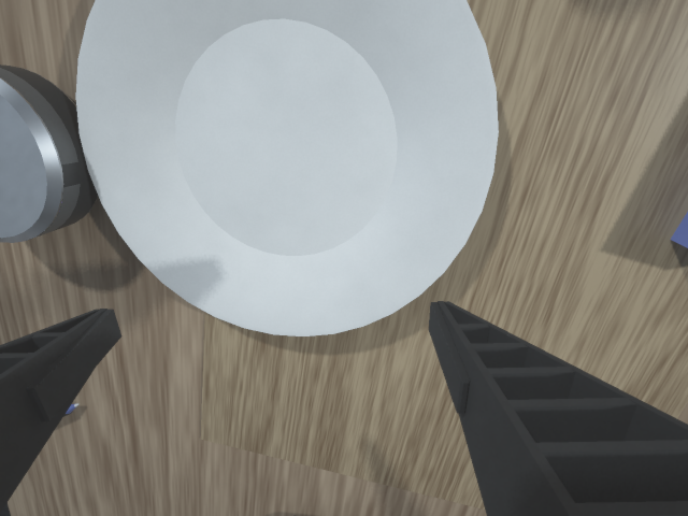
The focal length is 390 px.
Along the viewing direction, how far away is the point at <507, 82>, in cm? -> About 17.1 cm
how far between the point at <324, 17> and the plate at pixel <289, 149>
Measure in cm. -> About 5.8 cm
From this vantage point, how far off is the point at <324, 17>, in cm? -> About 16.8 cm
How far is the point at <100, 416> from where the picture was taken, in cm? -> About 28.6 cm
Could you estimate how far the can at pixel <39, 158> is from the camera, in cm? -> About 17.9 cm
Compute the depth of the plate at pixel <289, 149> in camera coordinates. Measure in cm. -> About 19.1 cm
